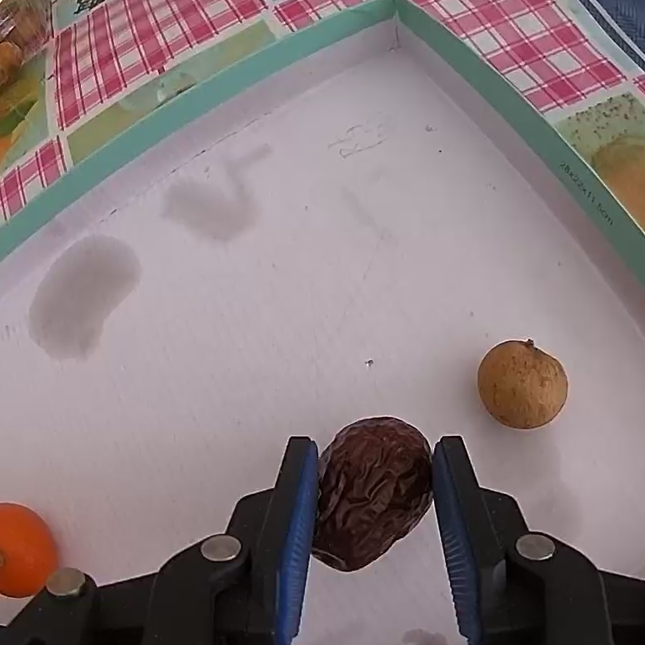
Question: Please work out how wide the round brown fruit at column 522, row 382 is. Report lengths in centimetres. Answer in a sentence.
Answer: A grasp on the round brown fruit at column 522, row 382 requires a jaw opening of about 2.7 cm.

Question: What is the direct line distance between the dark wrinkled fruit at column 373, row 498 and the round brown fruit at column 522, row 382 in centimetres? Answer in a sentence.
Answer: A straight line from the dark wrinkled fruit at column 373, row 498 to the round brown fruit at column 522, row 382 would be 5.3 cm long.

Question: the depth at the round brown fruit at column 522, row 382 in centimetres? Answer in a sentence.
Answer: Along the camera's viewing axis, the round brown fruit at column 522, row 382 is 13.5 cm out.

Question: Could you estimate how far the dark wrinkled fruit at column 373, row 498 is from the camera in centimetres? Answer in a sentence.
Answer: The range from the camera to the dark wrinkled fruit at column 373, row 498 is 11.2 cm.

